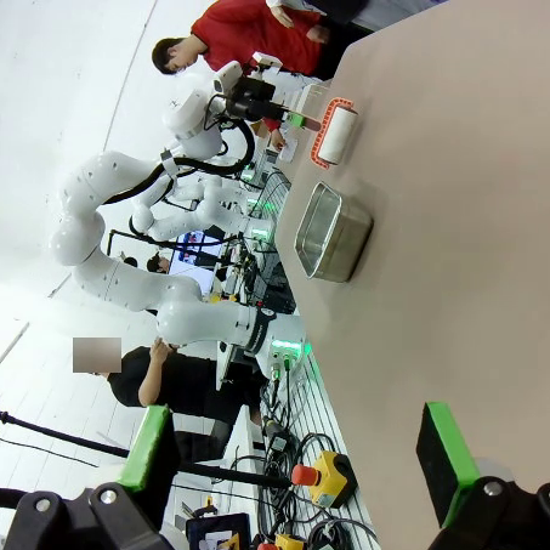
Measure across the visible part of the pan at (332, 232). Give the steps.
True span: about 12.5 cm
Opposite edges: (316, 278), (348, 195)
Span in the image = sqrt((348 - 316)^2 + (278 - 195)^2) = 89 px
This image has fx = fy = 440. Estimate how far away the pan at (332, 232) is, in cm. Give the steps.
Distance from the camera = focal length * true span / span in the image = 440 * 12.5 / 89 = 61.8 cm
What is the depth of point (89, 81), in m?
3.87
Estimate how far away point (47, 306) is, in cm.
434.4
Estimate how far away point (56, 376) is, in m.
3.56
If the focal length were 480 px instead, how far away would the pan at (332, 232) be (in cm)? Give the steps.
Distance from the camera = focal length * true span / span in the image = 480 * 12.5 / 89 = 67.4 cm
